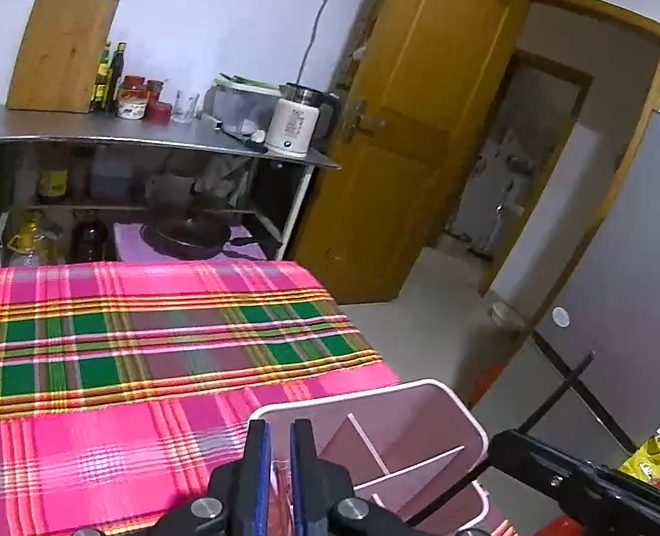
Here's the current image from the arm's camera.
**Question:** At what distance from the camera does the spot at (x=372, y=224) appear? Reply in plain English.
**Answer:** From the viewpoint of this photo, the spot at (x=372, y=224) is 1.80 m away.

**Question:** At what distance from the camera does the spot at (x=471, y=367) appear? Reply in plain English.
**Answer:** From the viewpoint of this photo, the spot at (x=471, y=367) is 1.99 m away.

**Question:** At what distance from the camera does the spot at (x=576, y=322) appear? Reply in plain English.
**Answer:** From the viewpoint of this photo, the spot at (x=576, y=322) is 0.94 m away.

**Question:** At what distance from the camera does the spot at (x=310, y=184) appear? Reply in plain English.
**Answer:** From the viewpoint of this photo, the spot at (x=310, y=184) is 1.54 m away.

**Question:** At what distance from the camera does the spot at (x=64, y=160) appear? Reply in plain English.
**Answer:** From the viewpoint of this photo, the spot at (x=64, y=160) is 1.11 m away.

